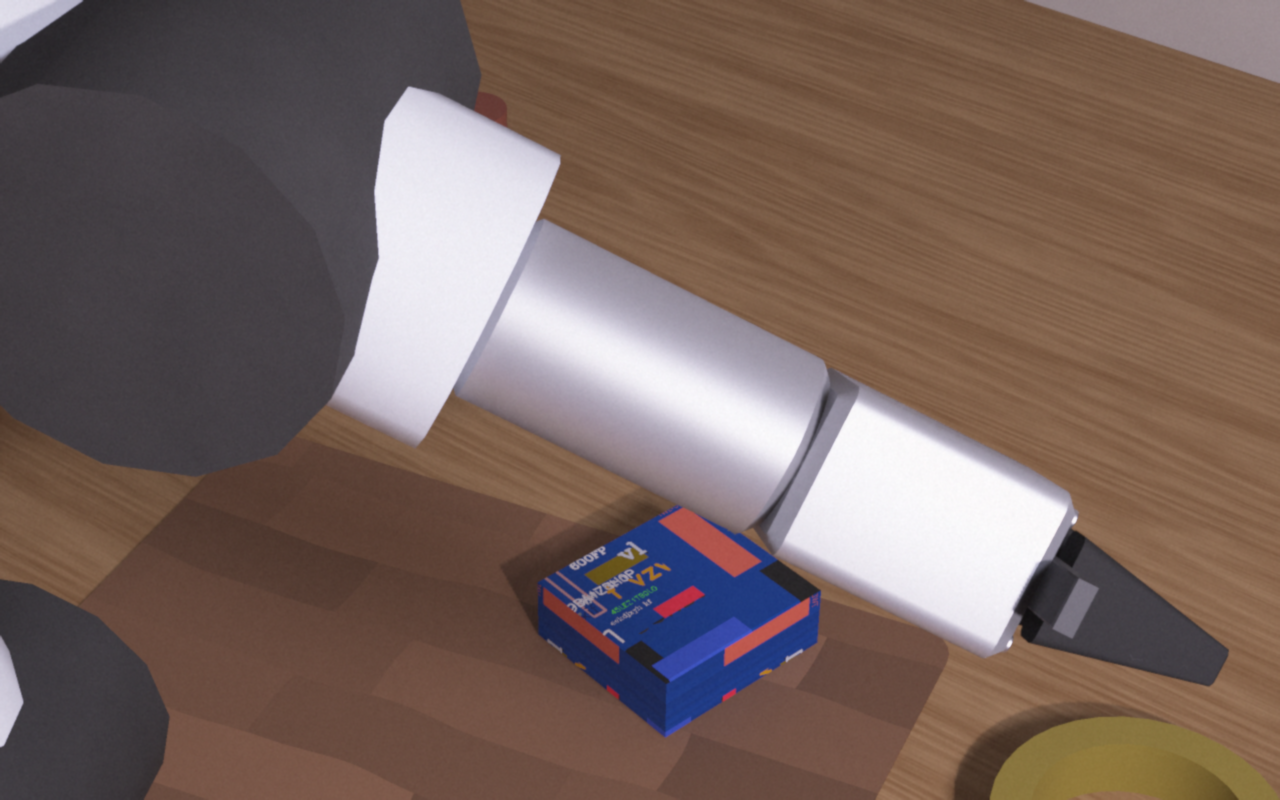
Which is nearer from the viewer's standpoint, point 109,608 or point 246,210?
point 246,210

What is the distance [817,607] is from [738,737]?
0.062m

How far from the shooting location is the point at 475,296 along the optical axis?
507mm

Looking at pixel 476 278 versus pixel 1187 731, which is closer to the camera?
pixel 476 278

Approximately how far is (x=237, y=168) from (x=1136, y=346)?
68.9 cm

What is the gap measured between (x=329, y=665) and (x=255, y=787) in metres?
0.067

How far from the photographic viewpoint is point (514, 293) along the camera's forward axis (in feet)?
1.713

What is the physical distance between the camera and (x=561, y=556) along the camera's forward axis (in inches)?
37.82

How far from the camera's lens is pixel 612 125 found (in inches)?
48.84

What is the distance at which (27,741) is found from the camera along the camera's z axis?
0.678 metres

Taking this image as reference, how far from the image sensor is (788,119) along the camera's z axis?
124.8 centimetres

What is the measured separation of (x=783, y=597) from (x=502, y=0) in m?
0.562

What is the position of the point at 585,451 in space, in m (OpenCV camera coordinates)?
(-0.012, 0.012, 0.539)

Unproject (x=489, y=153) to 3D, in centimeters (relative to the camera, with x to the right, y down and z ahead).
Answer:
(-3.3, -5.4, 52.0)

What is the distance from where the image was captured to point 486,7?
52.97 inches

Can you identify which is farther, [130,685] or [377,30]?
[130,685]

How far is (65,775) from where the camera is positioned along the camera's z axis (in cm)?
68.3
